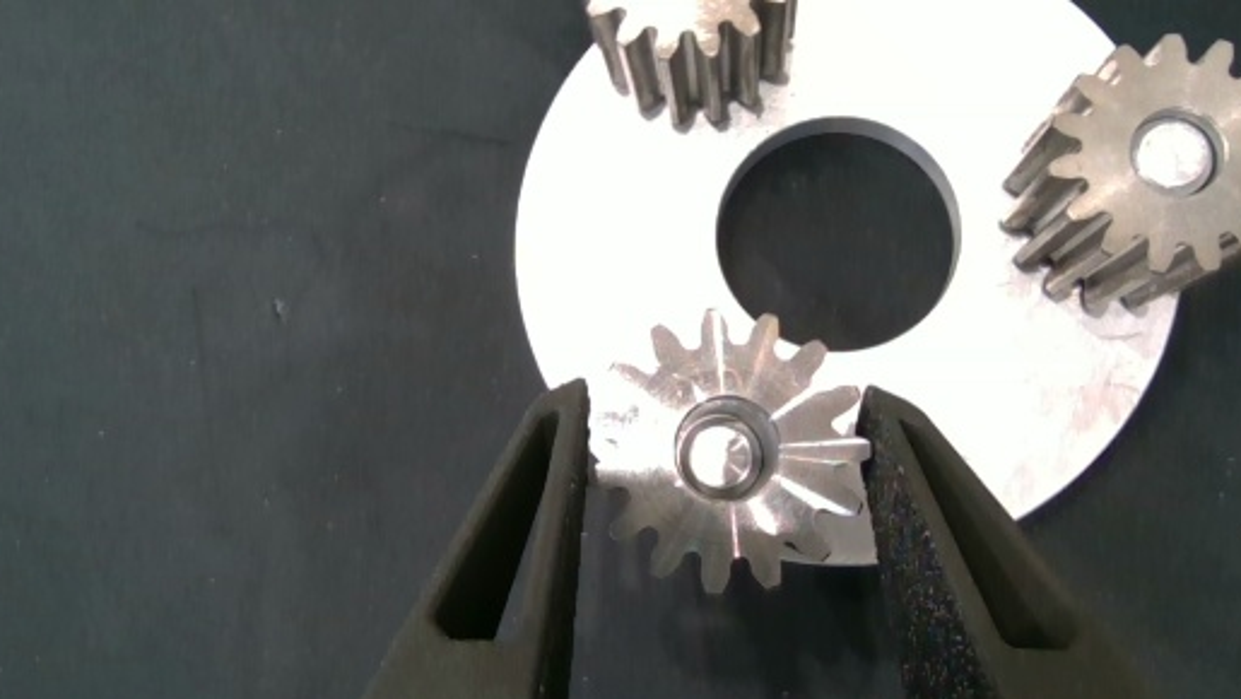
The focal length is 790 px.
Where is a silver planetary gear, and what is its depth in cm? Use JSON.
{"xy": [1143, 184], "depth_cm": 13.6}
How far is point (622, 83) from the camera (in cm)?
16.9
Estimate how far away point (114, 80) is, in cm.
19.3
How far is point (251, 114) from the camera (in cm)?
18.8
